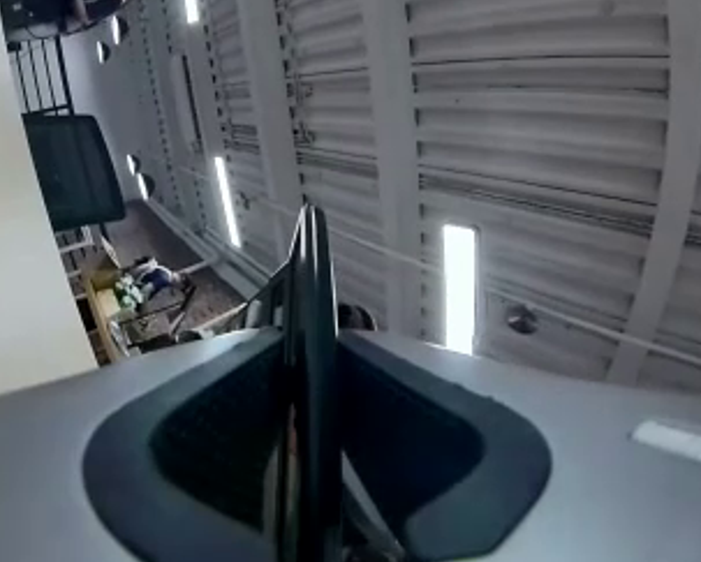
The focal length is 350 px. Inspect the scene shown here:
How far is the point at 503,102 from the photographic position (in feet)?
6.31

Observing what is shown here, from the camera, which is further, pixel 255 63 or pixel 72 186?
pixel 255 63

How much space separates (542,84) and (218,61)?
4005 millimetres

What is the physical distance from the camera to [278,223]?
3.98 meters

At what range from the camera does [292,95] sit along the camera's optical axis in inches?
127.91

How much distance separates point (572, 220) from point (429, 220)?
3.634 feet

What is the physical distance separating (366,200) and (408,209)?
0.59 m

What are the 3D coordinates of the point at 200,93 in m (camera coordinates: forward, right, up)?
(3.928, -2.035, 2.445)

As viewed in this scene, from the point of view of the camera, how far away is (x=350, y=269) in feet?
12.91

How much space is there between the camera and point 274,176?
3.65 m

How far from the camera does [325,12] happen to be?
2405mm

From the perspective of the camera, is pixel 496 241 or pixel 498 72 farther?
pixel 496 241

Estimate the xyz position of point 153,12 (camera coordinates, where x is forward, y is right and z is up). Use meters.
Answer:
(3.625, -2.958, 3.862)

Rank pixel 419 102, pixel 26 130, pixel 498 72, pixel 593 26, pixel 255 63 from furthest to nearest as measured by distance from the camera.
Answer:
pixel 255 63 > pixel 419 102 > pixel 498 72 > pixel 593 26 > pixel 26 130

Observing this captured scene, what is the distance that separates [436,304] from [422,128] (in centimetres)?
159.0

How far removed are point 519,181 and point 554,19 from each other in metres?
1.01

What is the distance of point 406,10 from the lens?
6.431 feet

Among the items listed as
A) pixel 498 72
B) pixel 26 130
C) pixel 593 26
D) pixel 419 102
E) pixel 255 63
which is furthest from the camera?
pixel 255 63

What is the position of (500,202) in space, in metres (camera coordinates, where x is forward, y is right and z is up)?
(2.309, 1.041, 0.490)

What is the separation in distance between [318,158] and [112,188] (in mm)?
2582

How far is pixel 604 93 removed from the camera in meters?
1.51

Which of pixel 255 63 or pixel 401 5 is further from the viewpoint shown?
pixel 255 63

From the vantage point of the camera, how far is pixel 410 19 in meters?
1.98
